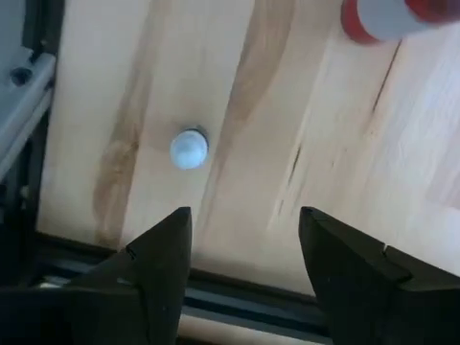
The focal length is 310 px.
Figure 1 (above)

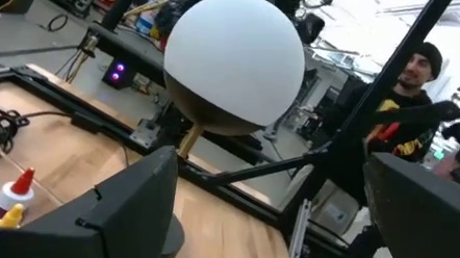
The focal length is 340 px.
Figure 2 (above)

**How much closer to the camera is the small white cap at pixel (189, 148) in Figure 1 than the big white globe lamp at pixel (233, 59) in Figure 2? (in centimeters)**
31.8

